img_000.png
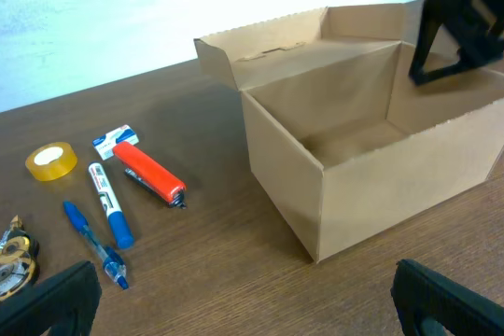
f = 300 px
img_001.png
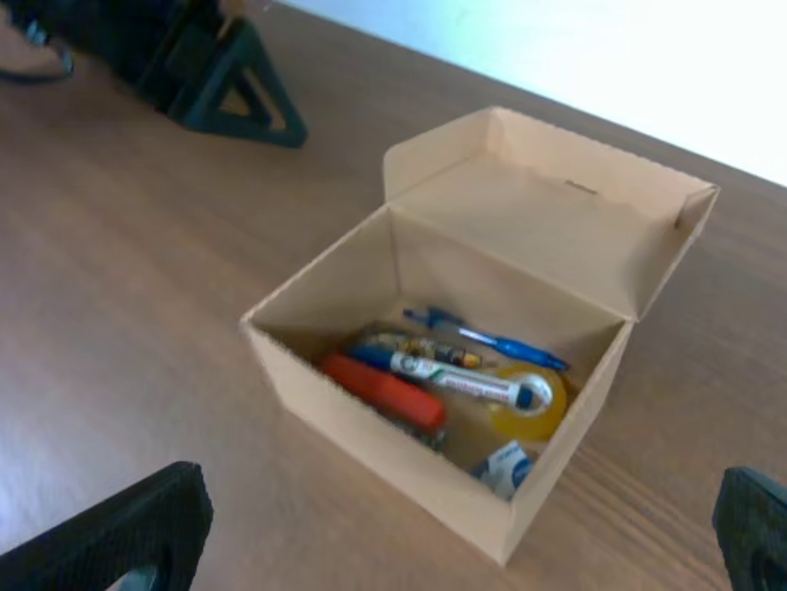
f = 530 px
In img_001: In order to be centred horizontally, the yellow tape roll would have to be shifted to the left.
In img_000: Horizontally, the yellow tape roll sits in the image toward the left.
